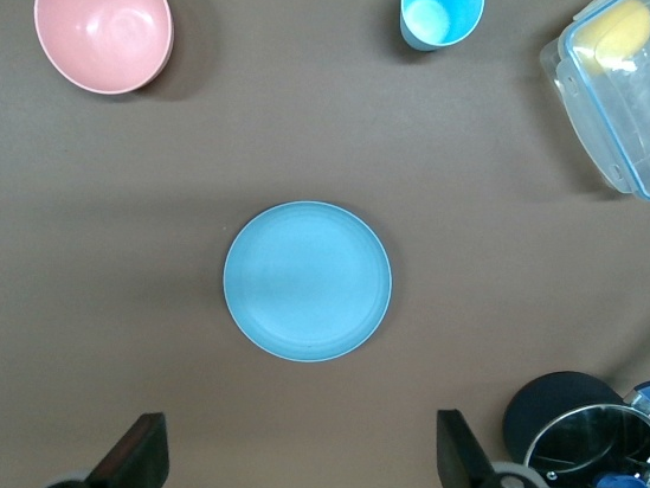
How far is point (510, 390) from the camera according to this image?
1.938 feet

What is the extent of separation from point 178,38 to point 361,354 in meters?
0.428

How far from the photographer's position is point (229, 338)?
0.579 m

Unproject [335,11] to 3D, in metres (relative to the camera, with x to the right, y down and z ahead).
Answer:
(0.012, -0.252, 0.498)

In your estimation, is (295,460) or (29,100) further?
(295,460)

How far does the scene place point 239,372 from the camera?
1.930ft

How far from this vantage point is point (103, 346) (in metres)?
0.584

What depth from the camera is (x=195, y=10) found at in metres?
0.500

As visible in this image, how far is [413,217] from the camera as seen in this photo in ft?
1.785

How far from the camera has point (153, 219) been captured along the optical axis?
1.802 feet

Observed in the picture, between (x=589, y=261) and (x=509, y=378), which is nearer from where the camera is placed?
(x=589, y=261)

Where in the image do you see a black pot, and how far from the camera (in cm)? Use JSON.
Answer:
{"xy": [597, 440], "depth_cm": 57.1}

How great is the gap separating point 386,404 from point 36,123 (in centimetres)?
54.3

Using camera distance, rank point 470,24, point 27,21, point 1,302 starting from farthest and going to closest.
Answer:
point 1,302 → point 27,21 → point 470,24

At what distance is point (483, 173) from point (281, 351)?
1.062 ft

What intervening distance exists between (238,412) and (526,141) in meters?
0.491

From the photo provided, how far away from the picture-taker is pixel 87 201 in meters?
0.546

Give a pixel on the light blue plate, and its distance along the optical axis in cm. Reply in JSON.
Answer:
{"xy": [307, 281], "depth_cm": 55.7}

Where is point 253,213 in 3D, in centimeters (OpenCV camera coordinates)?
(-8.4, -3.6, 54.6)
